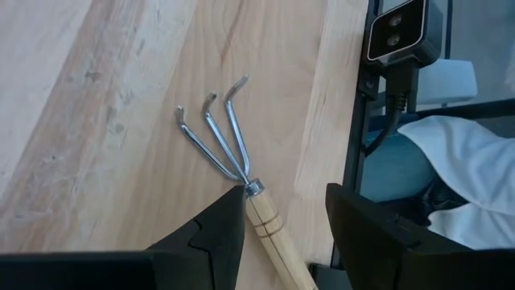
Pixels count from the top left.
Query: Can you confirm the jaws are lined up with the three-tined rake at <218, 137> to within 2 cm? Answer yes or no.
Result: No.
Query: Still short of the metal collar at <253, 189> after the jaws advance 6.9 cm straight ahead? Answer yes or no.
Result: No.
Query: How far must you still advance to be level with the three-tined rake at <218, 137>? Roughly is fine. Answer in a sentence.
Result: Depth-wise, along the approach, the three-tined rake at <218, 137> lies in front of the fingers by 5 cm.
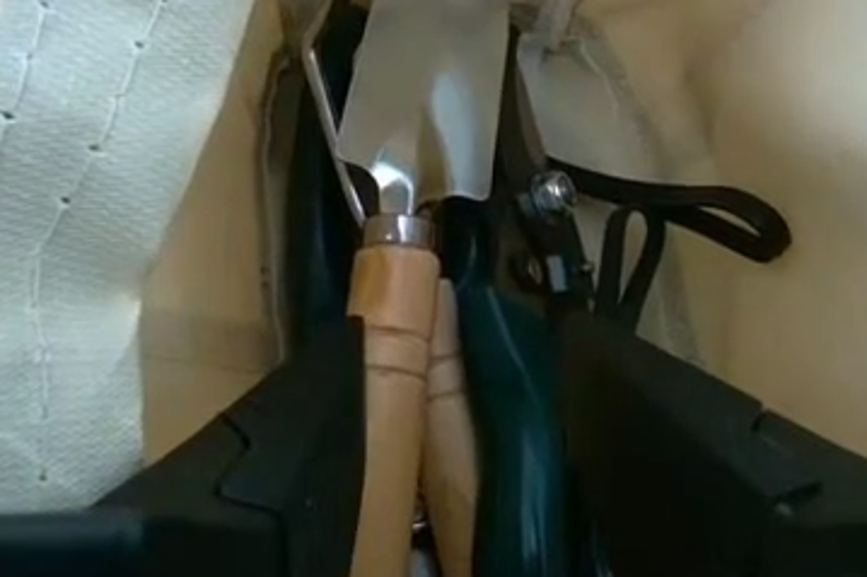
Query: Still short of the wooden-handled trowel at <416, 175> after the jaws advance 12 cm straight ahead? Answer yes or no.
Result: No.
